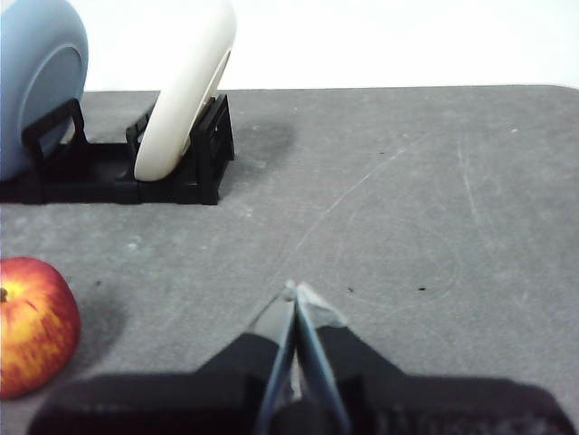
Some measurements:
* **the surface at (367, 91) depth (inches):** 28.5
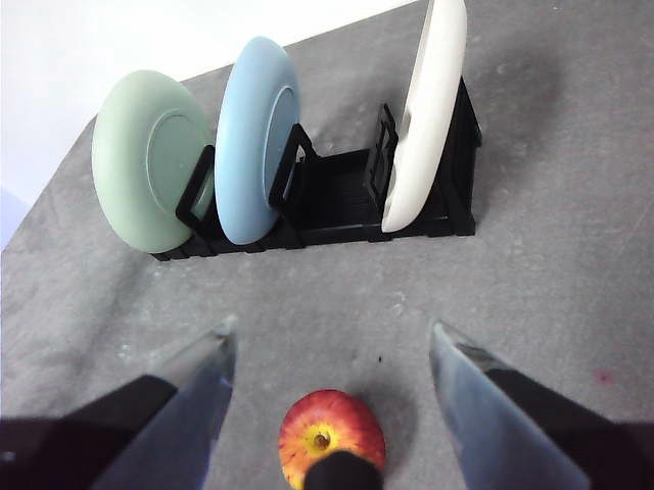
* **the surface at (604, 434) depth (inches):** 2.5
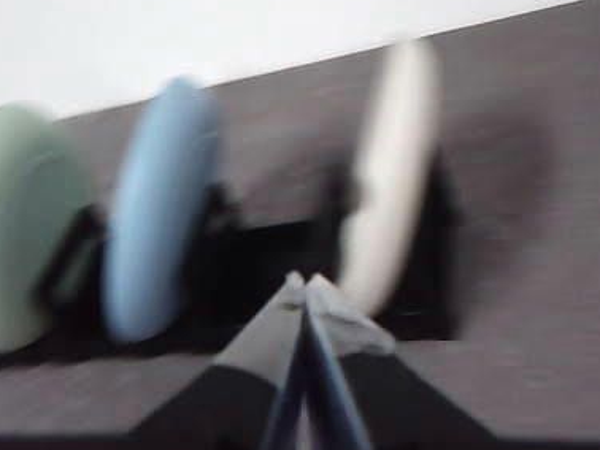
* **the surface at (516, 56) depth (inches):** 26.5
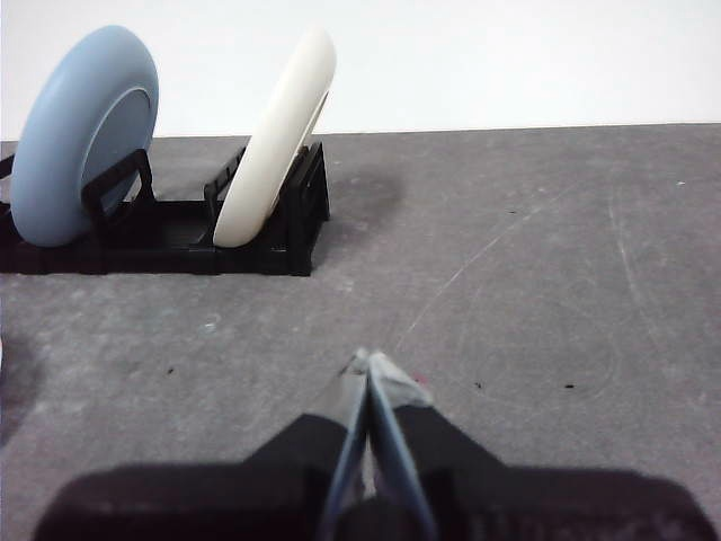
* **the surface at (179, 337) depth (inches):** 14.2
